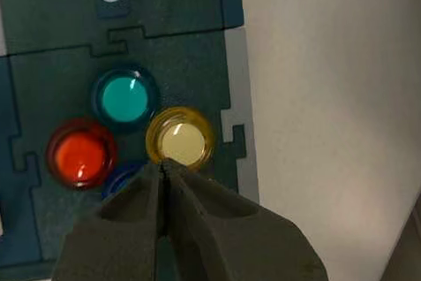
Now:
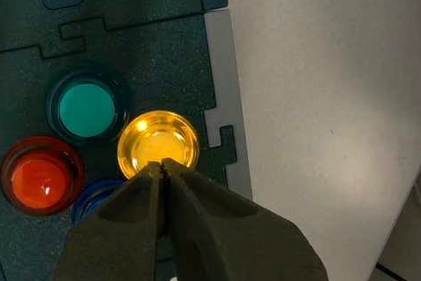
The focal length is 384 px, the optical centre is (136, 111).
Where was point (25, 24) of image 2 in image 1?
[81, 28]
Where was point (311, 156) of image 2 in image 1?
[313, 176]
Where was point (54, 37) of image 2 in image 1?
[102, 40]
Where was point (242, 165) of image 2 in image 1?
[250, 161]
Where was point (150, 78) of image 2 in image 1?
[177, 79]
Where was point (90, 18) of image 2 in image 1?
[132, 27]
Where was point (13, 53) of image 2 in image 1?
[69, 50]
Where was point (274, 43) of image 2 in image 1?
[282, 70]
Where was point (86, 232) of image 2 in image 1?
on the gripper
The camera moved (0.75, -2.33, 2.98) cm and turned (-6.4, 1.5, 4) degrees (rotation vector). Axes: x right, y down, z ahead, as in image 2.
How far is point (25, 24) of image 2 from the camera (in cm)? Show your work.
In image 1: (81, 28)
Lens distortion: small
Corrected for the turn = (81, 28) rotated by (6.4, -1.5, -4) degrees = (61, -14)
Disparity in y = -14 - 24 = -38 px
Pixels from centre = -14 - 111 = -125 px
Depth = (focal length * move down - pixels from centre * move ahead) / disparity = (384 * (-2.33) - (-125) * 2.98) / (-38) = (-894.72 - (-372.5)) / (-38) = -522.22 / (-38) = 13.7 cm
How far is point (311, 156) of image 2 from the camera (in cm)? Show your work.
In image 1: (313, 176)
Lens distortion: small
Corrected for the turn = (313, 176) rotated by (6.4, -1.5, -4) degrees = (302, 120)
Disparity in y = 120 - 156 = -36 px
Pixels from centre = 120 - 111 = 9 px
Depth = (focal length * move down - pixels from centre * move ahead) / disparity = (384 * (-2.33) - 9 * 2.98) / (-36) = (-894.72 - 26.82) / (-36) = -921.54 / (-36) = 25.6 cm
